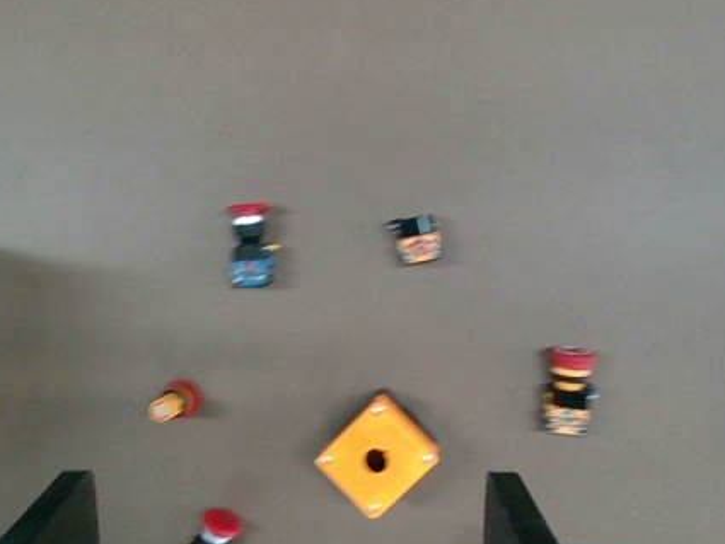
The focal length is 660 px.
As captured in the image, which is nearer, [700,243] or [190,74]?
[700,243]

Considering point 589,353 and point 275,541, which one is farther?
point 275,541

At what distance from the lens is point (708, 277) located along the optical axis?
1.953ft

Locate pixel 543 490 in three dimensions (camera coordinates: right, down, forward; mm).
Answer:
(168, 203, 619)

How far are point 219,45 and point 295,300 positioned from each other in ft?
0.855

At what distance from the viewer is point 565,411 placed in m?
0.586

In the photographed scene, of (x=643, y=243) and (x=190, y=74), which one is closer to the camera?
(x=643, y=243)

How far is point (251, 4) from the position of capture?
2.080 feet

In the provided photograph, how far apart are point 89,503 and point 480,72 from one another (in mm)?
548

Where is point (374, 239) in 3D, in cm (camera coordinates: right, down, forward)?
(1.1, -3.1, 62.9)

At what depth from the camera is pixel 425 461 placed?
22.34 inches

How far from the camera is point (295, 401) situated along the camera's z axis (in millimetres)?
644

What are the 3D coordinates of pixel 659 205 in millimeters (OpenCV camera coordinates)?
(266, -60, 598)

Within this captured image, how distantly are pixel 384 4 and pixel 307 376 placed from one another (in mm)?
361

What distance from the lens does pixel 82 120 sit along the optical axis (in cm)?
65.9

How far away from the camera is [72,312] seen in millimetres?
668

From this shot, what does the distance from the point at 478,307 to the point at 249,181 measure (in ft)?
0.820

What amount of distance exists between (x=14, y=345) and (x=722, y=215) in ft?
2.295

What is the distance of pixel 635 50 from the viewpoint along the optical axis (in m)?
0.595

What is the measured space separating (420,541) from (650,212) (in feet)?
1.228

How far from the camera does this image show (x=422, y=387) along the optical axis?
62.8 centimetres
